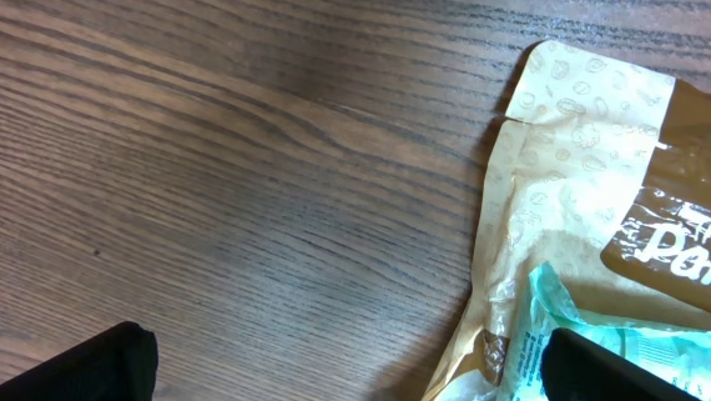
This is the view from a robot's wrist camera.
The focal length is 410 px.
**Find the distance between point (77, 135) and the camera. [centimeters] Answer in a sentence.**
The distance between the lens and point (77, 135) is 16.5 cm.

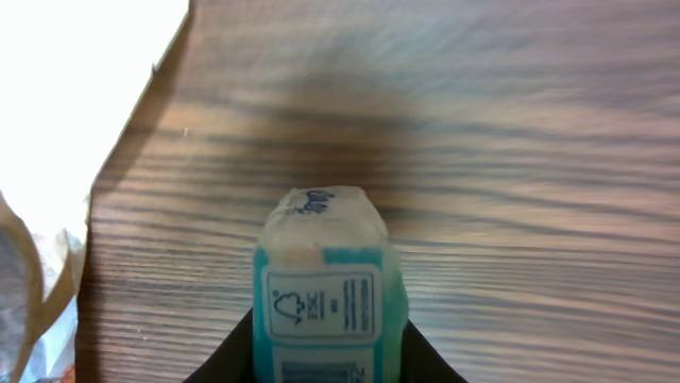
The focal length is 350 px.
**Find the distance between point (189, 363) and the camera. [centimeters] Answer in a sentence.**
The distance between the lens and point (189, 363) is 14.0 cm.

